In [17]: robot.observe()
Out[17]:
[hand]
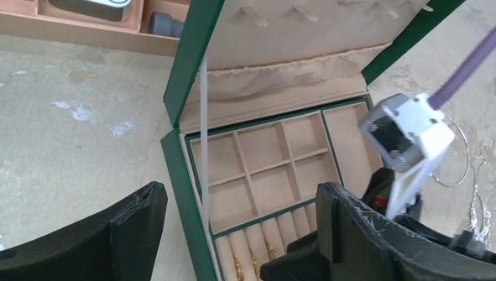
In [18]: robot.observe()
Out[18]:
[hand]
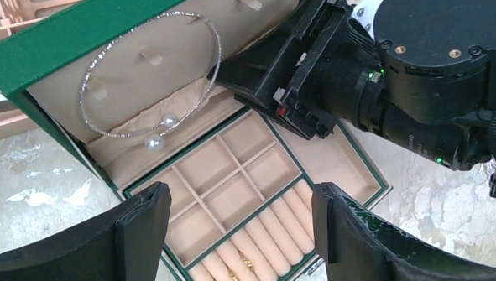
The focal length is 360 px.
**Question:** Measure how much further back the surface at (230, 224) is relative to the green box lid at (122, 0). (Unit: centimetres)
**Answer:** 16.7 cm

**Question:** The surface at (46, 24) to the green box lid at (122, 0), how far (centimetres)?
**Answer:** 3.7 cm

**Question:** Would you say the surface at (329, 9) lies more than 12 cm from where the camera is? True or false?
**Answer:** true

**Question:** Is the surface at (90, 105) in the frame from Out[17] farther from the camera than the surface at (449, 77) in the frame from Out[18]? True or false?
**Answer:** true

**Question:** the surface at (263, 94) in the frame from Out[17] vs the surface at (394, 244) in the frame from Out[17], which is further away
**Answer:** the surface at (263, 94) in the frame from Out[17]

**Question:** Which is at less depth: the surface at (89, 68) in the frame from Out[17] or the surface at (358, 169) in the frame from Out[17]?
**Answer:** the surface at (89, 68) in the frame from Out[17]

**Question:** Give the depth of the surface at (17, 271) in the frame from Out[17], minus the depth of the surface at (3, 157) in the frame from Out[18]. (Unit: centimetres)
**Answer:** -29.7 cm

